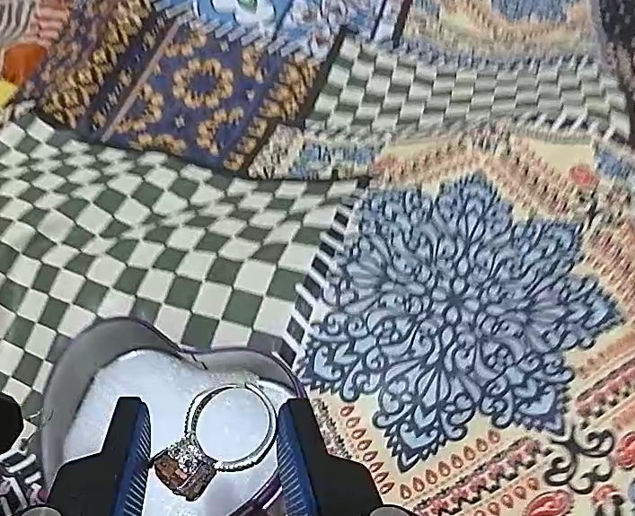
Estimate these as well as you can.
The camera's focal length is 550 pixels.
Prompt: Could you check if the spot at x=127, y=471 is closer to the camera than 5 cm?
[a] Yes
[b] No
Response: [b] No

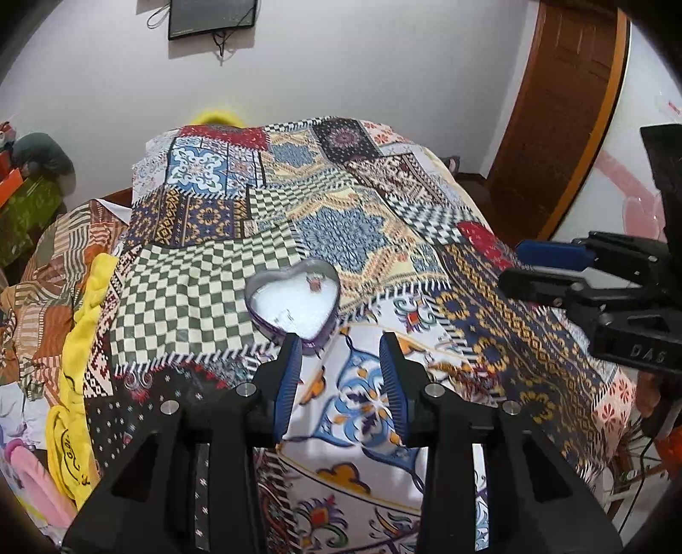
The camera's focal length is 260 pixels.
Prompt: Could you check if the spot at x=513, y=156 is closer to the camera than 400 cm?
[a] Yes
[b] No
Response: [a] Yes

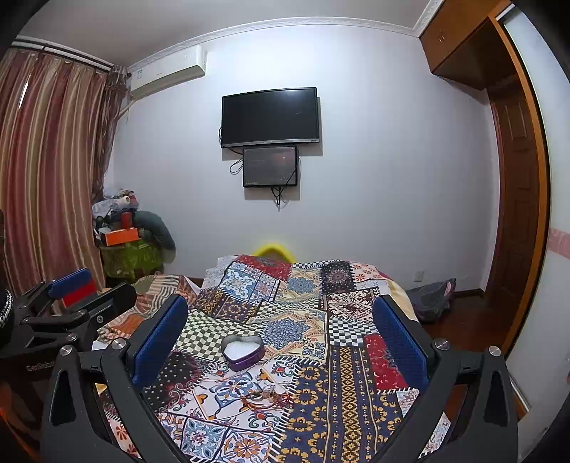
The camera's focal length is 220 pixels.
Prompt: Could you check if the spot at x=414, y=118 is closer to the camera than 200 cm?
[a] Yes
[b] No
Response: [a] Yes

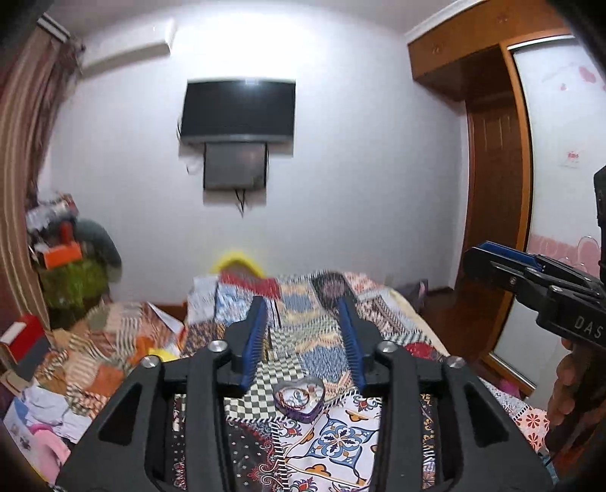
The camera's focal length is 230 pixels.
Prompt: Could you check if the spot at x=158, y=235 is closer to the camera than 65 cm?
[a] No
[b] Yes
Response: [a] No

